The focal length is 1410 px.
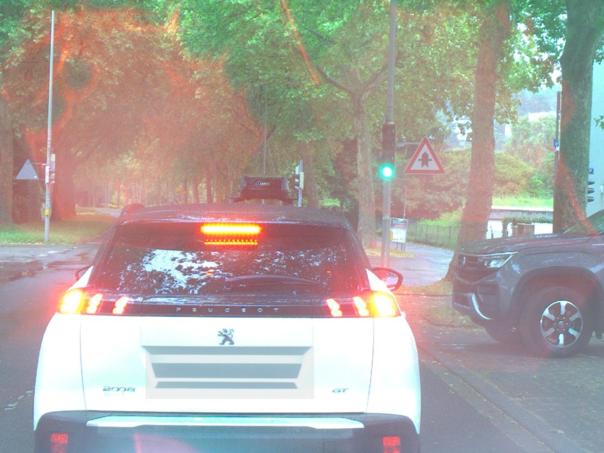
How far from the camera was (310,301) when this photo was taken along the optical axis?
5.97 meters

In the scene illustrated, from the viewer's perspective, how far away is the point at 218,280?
597 centimetres

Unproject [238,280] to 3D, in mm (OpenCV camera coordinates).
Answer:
(-266, 225, 5967)

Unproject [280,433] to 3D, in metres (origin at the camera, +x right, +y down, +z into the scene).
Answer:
(-0.09, 0.87, 5.95)

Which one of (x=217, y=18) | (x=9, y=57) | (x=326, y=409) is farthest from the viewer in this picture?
(x=9, y=57)

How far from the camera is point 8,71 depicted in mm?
53966

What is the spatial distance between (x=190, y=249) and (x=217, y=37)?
149 feet

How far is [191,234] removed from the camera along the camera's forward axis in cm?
601

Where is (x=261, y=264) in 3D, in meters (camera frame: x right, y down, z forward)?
(-0.17, 0.16, 6.01)

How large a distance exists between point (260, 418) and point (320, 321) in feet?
1.56

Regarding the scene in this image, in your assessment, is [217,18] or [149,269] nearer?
[149,269]

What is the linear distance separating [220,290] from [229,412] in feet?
1.68

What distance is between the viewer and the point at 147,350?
5941 millimetres

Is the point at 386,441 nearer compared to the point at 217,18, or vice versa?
the point at 386,441

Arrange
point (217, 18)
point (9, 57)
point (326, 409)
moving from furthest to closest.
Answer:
point (9, 57), point (217, 18), point (326, 409)

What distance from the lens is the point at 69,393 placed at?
602 cm

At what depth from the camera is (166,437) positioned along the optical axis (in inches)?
232

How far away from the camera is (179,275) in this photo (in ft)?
19.6

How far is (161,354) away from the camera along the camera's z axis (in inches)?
234

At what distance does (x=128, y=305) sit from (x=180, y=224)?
0.41 meters

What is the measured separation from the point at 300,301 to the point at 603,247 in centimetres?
960

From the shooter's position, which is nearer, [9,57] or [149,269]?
[149,269]

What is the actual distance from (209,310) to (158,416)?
493 millimetres
